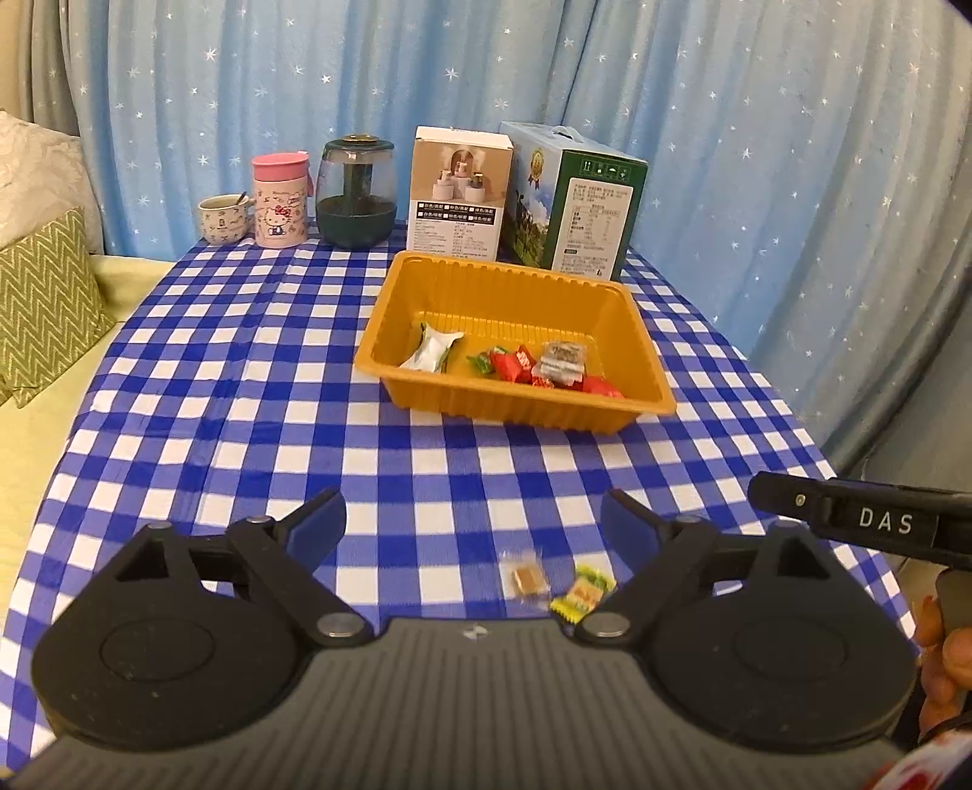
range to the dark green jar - 23.9 inches
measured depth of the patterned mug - 23.4 inches
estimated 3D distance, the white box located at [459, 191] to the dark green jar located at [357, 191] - 6.0 inches
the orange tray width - 10.8 inches
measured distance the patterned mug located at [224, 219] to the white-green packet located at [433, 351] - 17.4 inches
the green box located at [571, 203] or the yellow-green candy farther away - The green box
